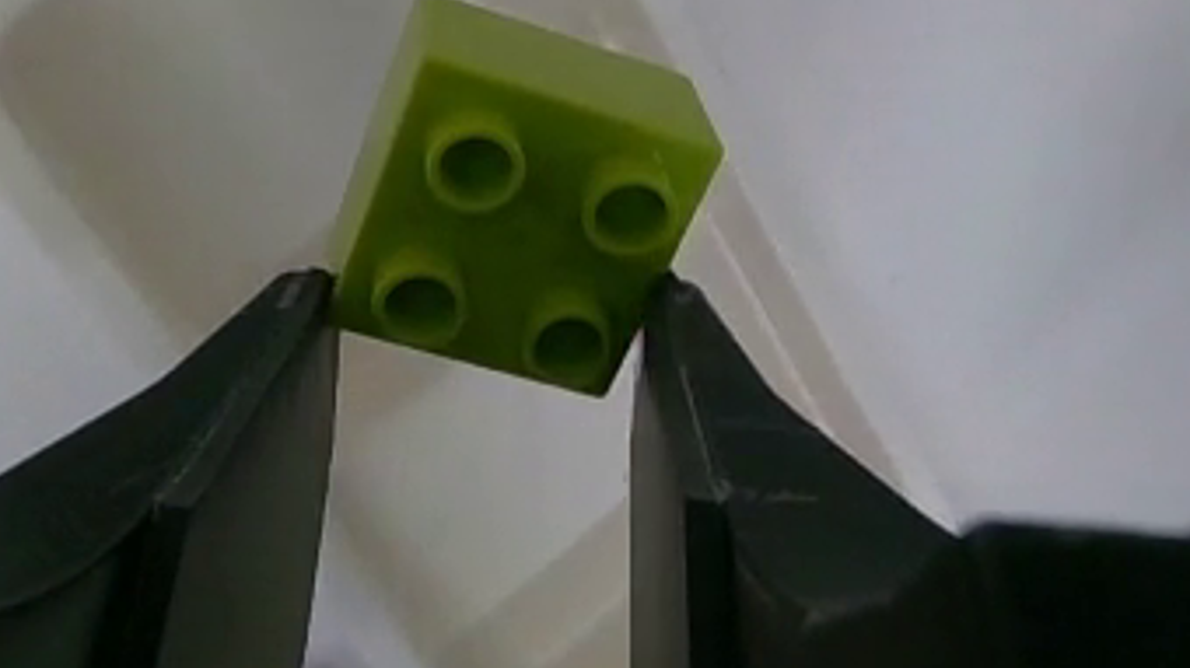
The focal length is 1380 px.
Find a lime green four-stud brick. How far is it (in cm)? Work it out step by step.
Location: (530, 194)
Endpoints: (472, 364), (576, 41)
Size in the image = √((576 - 472)² + (364 - 41)²) = 339 px
Actual size ≈ 3.6 cm
Distance from the camera = focal length · actual size / size in the image = 1380 · 3.6 / 339 = 14.7 cm
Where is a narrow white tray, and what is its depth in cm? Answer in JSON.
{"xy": [113, 61], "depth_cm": 23.7}
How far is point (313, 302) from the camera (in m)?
0.140
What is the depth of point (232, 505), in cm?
10.4
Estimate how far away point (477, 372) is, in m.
0.273
